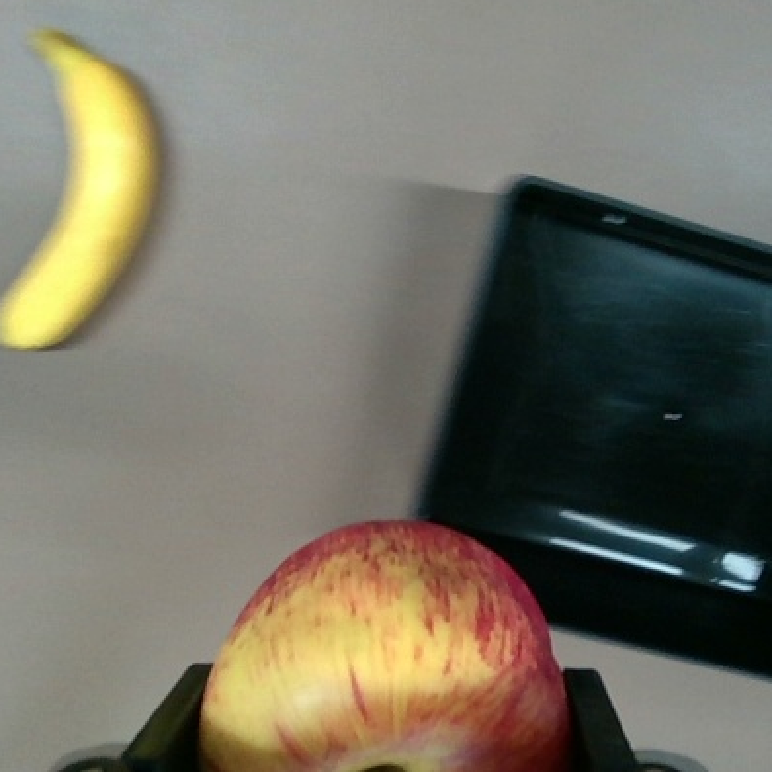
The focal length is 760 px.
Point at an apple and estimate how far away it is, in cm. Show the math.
Location: (384, 716)
Endpoints: (202, 708), (565, 708)
Size in pixels = 565 - 202 = 363 px
Real size ≈ 6.5 cm
Depth = focal length * real size / size in pixels = 760 * 6.5 / 363 = 13.6 cm
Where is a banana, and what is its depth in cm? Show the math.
Location: (88, 243)
Endpoints: (63, 338), (101, 60)
Size in pixels = sqrt((101 - 63)^2 + (338 - 60)^2) = 281 px
Real size ≈ 16.7 cm
Depth = focal length * real size / size in pixels = 760 * 16.7 / 281 = 45.2 cm
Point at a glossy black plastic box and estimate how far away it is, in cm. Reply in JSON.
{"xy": [735, 448], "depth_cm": 51.7}
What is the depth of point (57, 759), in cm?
60.4
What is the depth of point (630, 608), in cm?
49.4
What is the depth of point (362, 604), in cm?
13.3
